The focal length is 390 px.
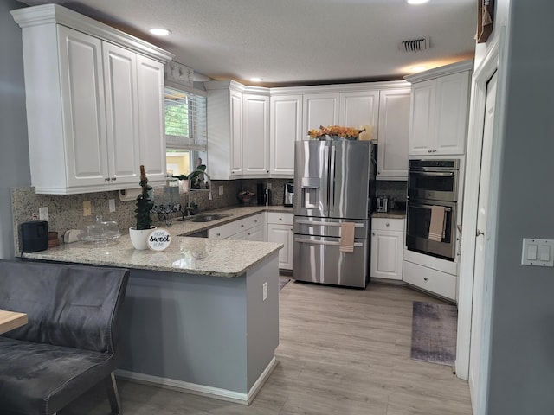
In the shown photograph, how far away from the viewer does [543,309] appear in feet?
5.11

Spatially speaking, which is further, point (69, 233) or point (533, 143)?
point (69, 233)

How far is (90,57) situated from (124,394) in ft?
7.53

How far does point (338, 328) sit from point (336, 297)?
83 centimetres

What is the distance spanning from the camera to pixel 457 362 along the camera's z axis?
2.72m

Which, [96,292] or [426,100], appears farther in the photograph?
[426,100]

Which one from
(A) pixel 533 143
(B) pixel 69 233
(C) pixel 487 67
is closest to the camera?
(A) pixel 533 143

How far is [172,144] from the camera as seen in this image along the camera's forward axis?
429cm

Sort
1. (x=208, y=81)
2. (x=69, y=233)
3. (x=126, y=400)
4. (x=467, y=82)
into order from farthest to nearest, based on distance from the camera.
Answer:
(x=208, y=81), (x=467, y=82), (x=69, y=233), (x=126, y=400)

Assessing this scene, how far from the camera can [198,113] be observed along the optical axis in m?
4.85

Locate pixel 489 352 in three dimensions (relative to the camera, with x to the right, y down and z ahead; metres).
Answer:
(0.90, 0.61, 1.63)

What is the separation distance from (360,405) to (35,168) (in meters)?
2.66

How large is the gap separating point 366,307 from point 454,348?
105 cm

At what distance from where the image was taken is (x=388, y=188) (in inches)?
205

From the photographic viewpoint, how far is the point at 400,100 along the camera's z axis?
4723 mm

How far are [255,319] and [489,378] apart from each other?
1.35 meters

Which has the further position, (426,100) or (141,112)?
(426,100)

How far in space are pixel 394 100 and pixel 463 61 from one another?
1.03 metres

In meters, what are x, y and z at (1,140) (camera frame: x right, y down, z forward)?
(-1.78, -0.43, 2.49)

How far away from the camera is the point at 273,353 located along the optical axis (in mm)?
2855

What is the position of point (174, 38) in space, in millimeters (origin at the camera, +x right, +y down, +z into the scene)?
(-887, -1464, 3334)

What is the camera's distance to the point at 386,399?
2.47 metres

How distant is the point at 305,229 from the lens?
4730 mm
